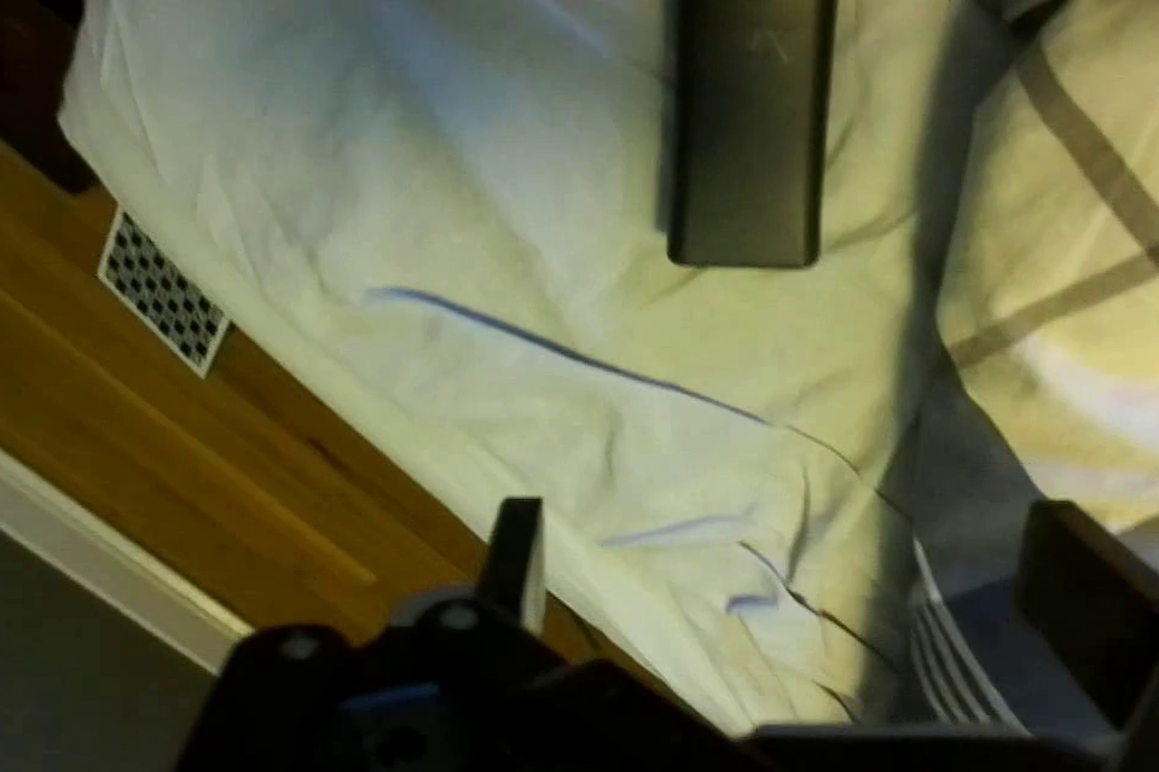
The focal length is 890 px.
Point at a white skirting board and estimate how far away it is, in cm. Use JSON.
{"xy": [34, 520], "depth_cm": 149.5}
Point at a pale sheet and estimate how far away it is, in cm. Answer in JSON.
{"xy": [554, 423], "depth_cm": 38.2}
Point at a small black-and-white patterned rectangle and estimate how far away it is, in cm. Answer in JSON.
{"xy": [161, 292], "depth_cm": 118.4}
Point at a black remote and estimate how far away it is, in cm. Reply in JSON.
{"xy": [752, 145], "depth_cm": 28.4}
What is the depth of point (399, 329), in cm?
36.2
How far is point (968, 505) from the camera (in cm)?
31.7
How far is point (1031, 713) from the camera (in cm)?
32.2
